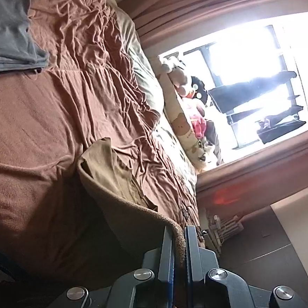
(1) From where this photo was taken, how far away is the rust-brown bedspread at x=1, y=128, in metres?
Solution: The depth is 0.302 metres.
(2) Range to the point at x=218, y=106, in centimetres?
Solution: 239.6 centimetres, roughly.
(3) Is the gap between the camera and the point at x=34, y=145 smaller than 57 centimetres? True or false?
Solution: true
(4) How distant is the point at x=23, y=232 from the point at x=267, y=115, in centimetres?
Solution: About 276.5 centimetres apart.
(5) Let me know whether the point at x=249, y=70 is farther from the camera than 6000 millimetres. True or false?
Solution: false
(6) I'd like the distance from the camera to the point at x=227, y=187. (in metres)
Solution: 2.198 metres or so.
